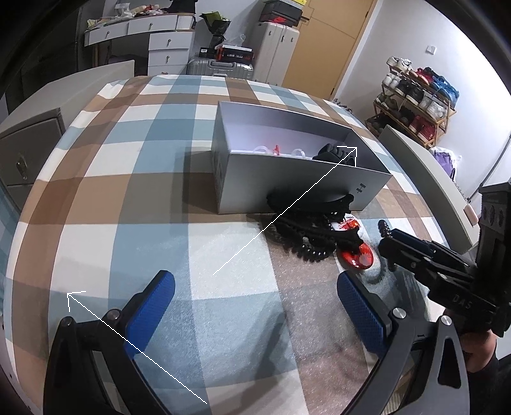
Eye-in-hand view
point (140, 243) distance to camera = 13.2 cm
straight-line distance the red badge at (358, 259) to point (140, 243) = 19.0 cm
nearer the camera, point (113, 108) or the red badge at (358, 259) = the red badge at (358, 259)
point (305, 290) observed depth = 14.5 cm
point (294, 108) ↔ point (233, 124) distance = 26.7 cm
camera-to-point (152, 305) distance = 7.7 cm
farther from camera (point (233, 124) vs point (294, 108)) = point (294, 108)
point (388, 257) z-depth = 14.2 cm
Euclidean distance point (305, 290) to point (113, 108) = 40.1 cm
